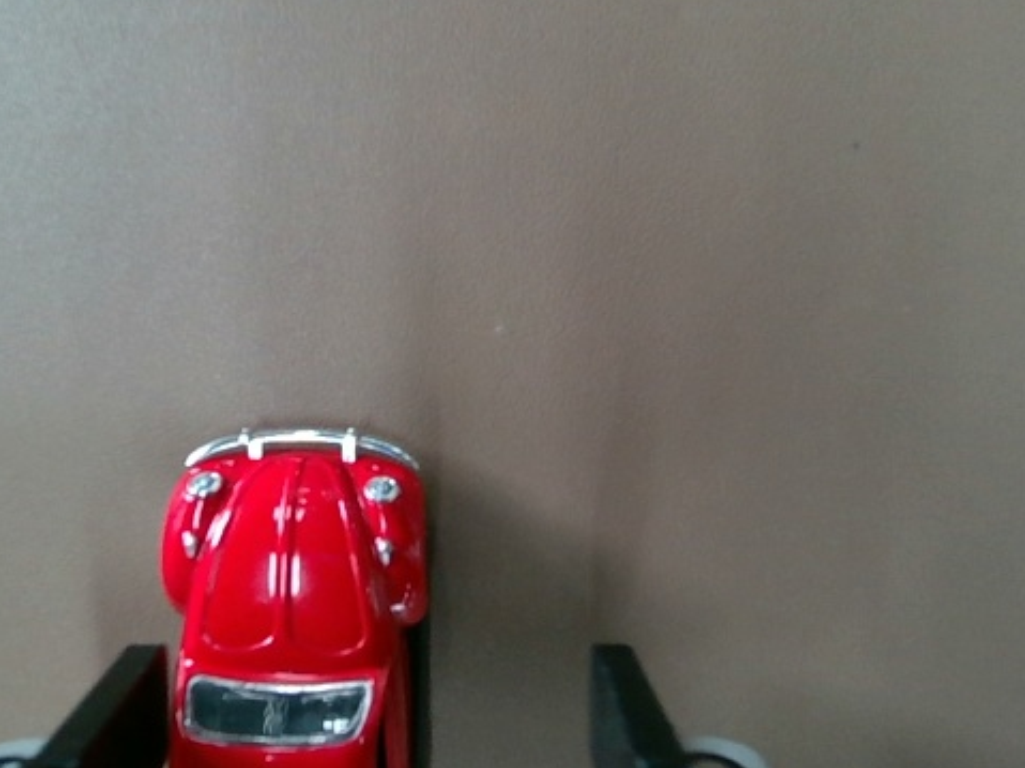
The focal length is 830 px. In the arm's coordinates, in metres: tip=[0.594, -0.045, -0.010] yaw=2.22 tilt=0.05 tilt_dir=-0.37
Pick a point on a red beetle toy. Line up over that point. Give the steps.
Red beetle toy: at (294, 681)
Going straight down, the gripper lands at: (380, 671)
Error right in the picture ≈ -0.009 m
Error up in the picture ≈ 0.016 m
Picture right, in the arm's axes = (cos(yaw), sin(yaw)) = (cos(2.22), sin(2.22)) = (-0.605, 0.797)
Picture up, in the arm's axes = (-sin(yaw), cos(yaw)) = (-0.797, -0.605)
Move = error right × picture right + error up × picture up = -0.009 × (-0.605, 0.797) + 0.016 × (-0.797, -0.605) = (-0.007, -0.017) m
Target = tip + move = (0.594, -0.045) + (-0.007, -0.017) = (0.587, -0.062) m
Length of the move = √((-0.007)² + (-0.017)²) = 0.018 m
Lined up before moving (within 0.02 m)? 0.018 < 0.02, so yes
